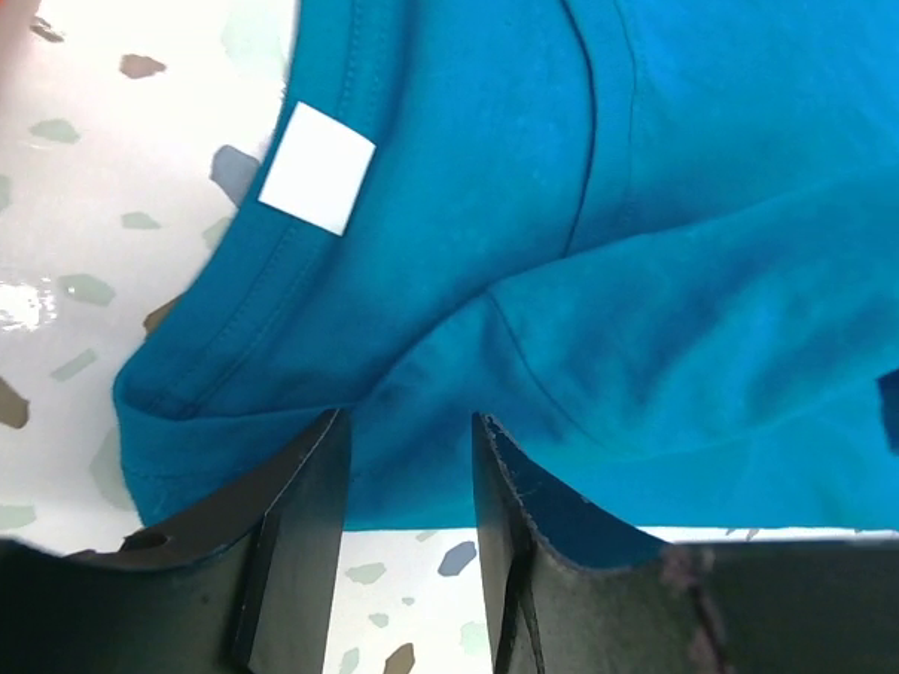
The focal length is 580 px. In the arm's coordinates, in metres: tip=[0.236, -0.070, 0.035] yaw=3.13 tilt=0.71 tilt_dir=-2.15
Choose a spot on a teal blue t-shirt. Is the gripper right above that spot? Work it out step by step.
Teal blue t-shirt: pixel (545, 94)
Spot straight below the gripper: (378, 391)
Offset right in the image ≈ 0.055 m
Offset up in the image ≈ 0.085 m
Image right, in the arm's axes = (cos(yaw), sin(yaw)) = (cos(3.13), sin(3.13)) = (-1.000, 0.012)
Image up, in the arm's axes = (-sin(yaw), cos(yaw)) = (-0.012, -1.000)
Move = offset right · image right + offset up · image up = 0.055 · (-1.000, 0.012) + 0.085 · (-0.012, -1.000) = (-0.056, -0.084) m
Goal = tip + move = (0.236, -0.070) + (-0.056, -0.084) = (0.180, -0.154) m
Length of the move = √((-0.056)² + (-0.084)²) = 0.101 m
Lined up (within 0.02 m)? 0.101 ≥ 0.02, so no
